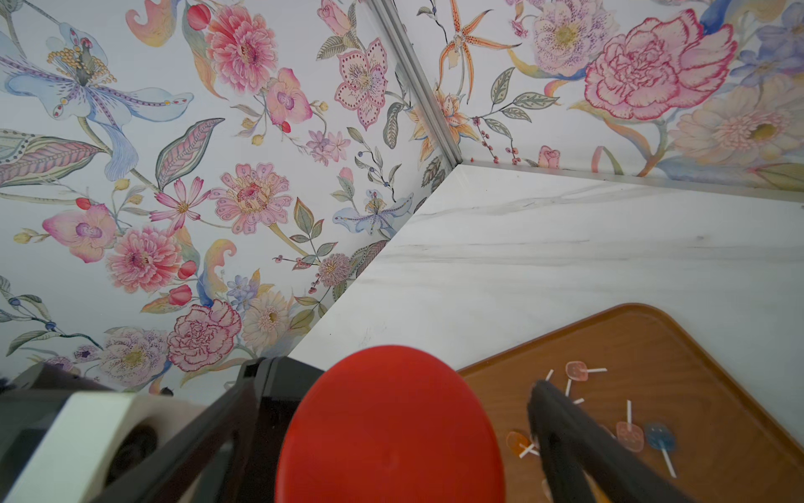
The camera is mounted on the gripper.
Input: Fingertips: closer than 40 millimetres to the red lid at (391, 436)? (yes/no)
Output: yes
